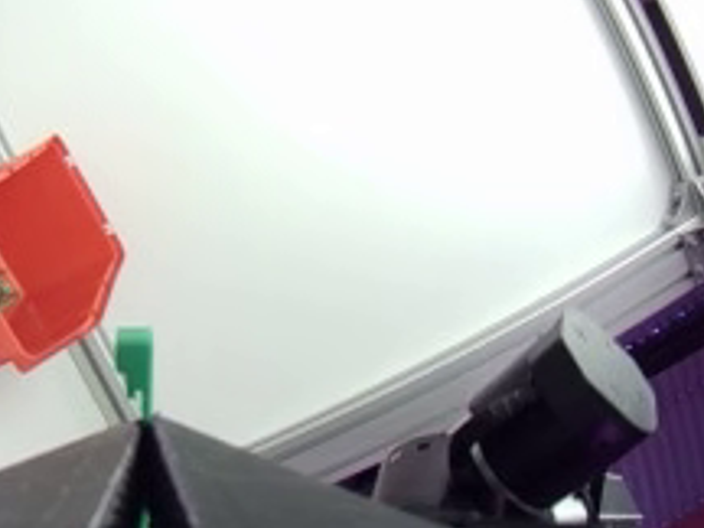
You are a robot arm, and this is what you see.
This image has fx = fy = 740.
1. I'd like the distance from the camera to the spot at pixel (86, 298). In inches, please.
The depth is 23.7 in.
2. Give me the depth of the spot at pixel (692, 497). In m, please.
2.748 m, roughly.
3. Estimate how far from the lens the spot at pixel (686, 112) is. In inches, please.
32.8 in or so.
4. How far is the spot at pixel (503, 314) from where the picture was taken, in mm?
875 mm from the camera.
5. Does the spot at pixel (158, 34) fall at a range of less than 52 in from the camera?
Yes.
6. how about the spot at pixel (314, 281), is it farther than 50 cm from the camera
Yes.
